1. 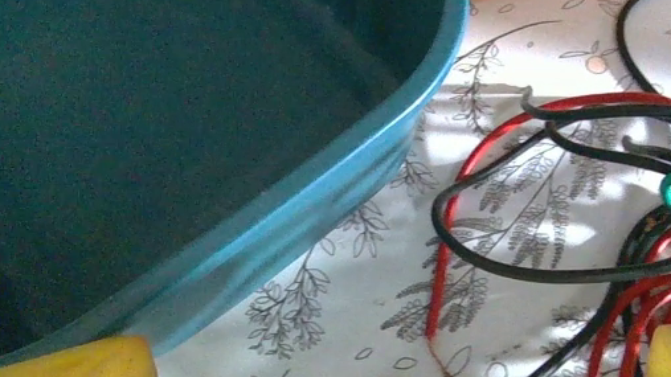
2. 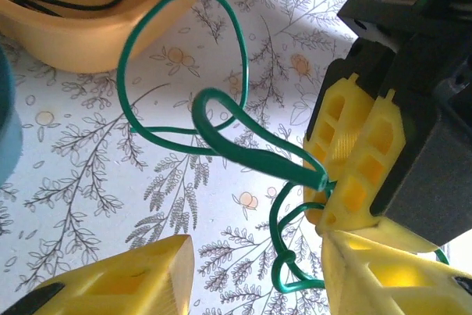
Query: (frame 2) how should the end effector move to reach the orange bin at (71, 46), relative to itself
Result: 9.3 cm to the left, 4.6 cm up and 8.6 cm forward in the hand's frame.
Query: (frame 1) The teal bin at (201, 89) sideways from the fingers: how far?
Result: Looks like 7.0 cm to the left.
